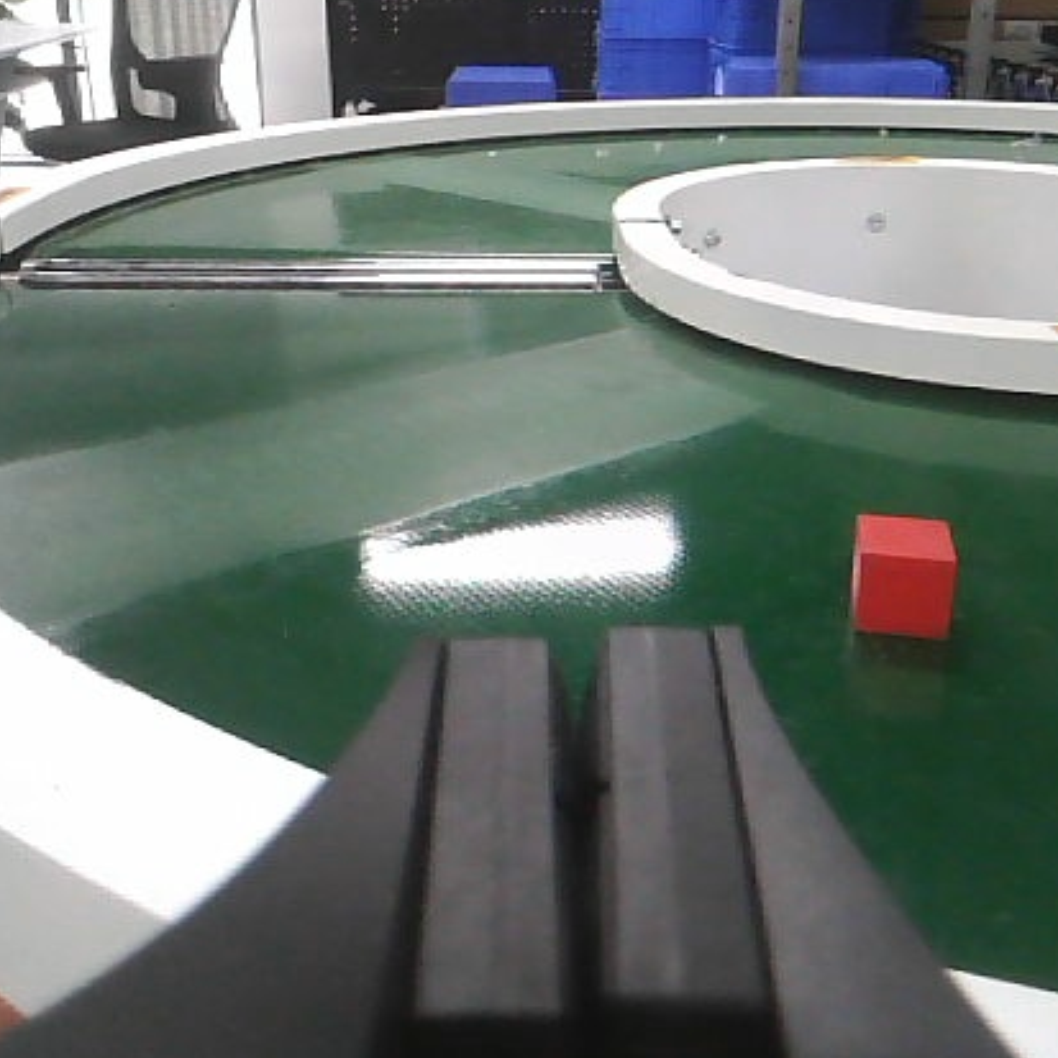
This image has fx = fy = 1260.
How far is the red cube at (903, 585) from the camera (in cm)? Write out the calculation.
Physical size ≈ 4.5 cm
Endpoints: (900, 633), (909, 518)
Size in pixels = √((909 - 900)² + (633 - 518)²) = 115 px
Depth = focal length · physical size / size in pixels = 1260 · 4.5 / 115 = 49.3 cm
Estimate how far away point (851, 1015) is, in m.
0.074
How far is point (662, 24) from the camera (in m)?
3.593
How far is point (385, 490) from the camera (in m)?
0.607
